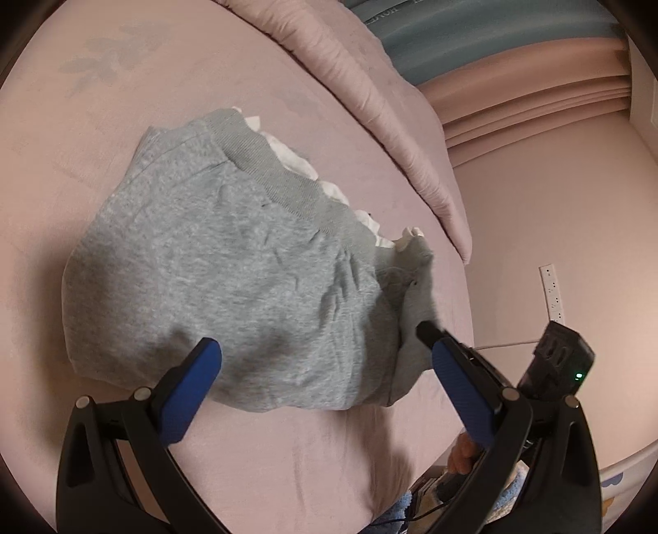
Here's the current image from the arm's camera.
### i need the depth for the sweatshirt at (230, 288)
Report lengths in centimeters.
15.2 cm

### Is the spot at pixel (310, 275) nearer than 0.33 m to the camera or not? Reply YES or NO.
YES

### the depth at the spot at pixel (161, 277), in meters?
0.123 m

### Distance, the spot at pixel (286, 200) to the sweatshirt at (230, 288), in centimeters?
9.4 cm

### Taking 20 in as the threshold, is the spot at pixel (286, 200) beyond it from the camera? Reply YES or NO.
NO

